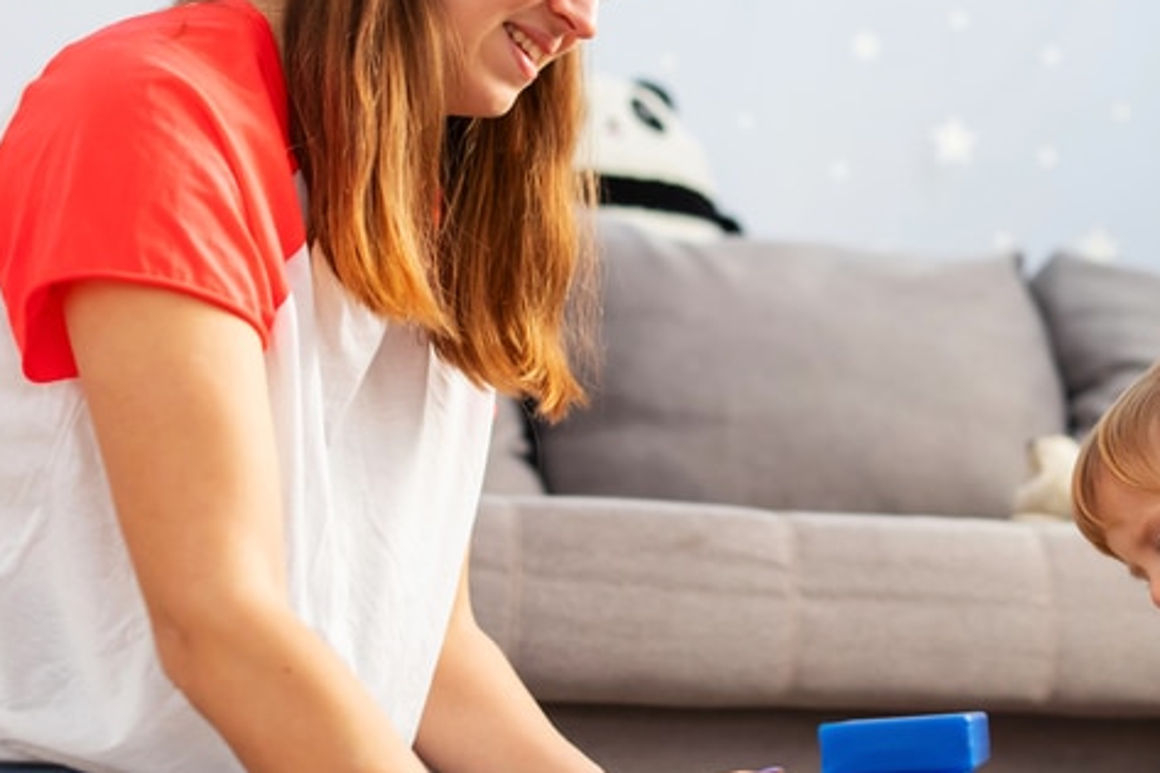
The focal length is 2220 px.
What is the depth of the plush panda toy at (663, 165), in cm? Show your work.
Edges: (593, 77), (740, 234)
Actual span: about 25.1 cm
Span in the image = sqrt((740 - 593)^2 + (234 - 77)^2) = 215 px
Distance = focal length * actual span / span in the image = 2220 * 25.1 / 215 = 259.2 cm
